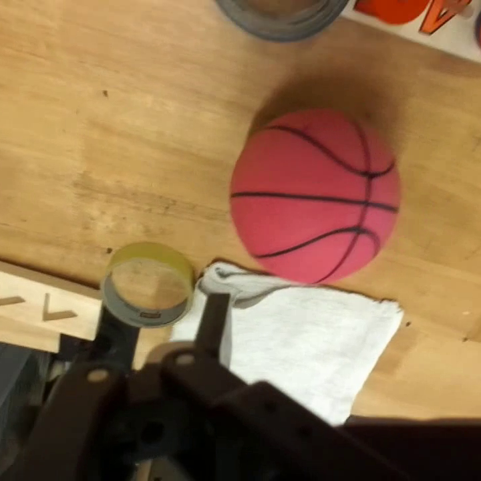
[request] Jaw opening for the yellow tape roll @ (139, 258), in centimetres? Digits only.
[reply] 8.5
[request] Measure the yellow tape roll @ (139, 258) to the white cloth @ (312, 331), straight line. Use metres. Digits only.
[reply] 0.183
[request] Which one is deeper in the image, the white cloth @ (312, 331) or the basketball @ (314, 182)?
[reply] white cloth
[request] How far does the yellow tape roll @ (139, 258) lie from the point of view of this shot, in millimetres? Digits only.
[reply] 424
